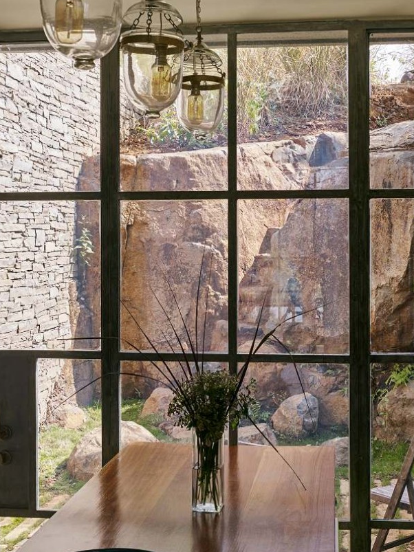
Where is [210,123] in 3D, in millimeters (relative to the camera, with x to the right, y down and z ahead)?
(10, -438, 2474)

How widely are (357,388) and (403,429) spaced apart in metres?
0.26

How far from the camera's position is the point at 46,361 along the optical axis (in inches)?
144

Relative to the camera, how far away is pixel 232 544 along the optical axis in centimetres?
206

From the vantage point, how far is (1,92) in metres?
3.71

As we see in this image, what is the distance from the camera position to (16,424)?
3667mm

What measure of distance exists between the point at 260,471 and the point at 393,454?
0.86 metres

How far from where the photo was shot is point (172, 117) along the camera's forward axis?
11.7 feet

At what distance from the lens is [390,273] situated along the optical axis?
3429 millimetres

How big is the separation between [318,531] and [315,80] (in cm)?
200

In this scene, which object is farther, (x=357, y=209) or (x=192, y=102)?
(x=357, y=209)

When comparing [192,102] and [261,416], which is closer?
[192,102]

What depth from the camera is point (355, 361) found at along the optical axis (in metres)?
3.41

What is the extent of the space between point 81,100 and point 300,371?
1461mm

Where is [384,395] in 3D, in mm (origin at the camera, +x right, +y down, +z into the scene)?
(731, 492, 3418)

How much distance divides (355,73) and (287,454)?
61.9 inches

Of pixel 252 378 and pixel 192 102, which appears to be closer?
pixel 192 102

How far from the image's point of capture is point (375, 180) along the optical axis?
136 inches

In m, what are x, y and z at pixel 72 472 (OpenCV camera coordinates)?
(-0.58, 0.85, 3.62)

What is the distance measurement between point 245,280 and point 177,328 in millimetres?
350

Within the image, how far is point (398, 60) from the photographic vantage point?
3.47 metres
